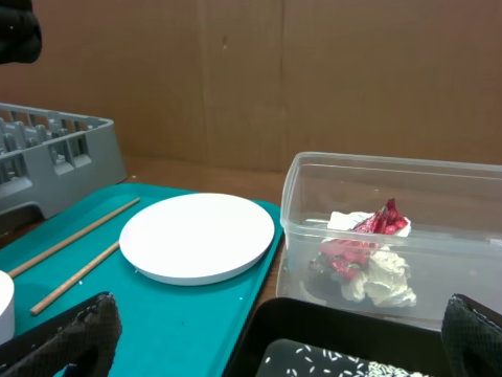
jaw alignment to the teal tray @ (183,320) (meters) = 0.09 to the left, 0.18 down
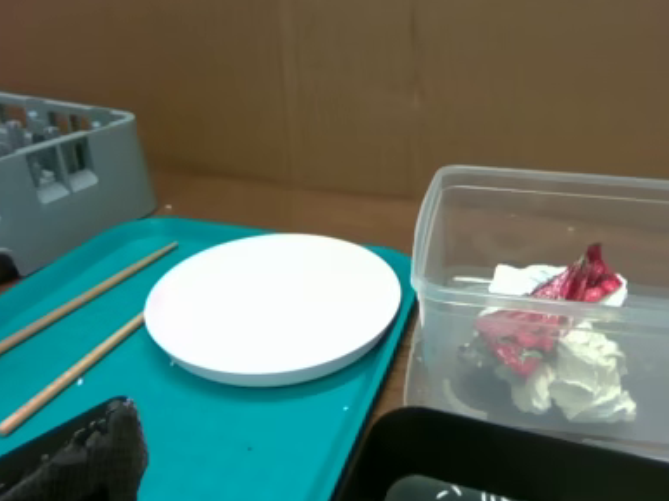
jaw alignment to the teal tray @ (250,444) (meters) = 0.09 to the left, 0.18 down
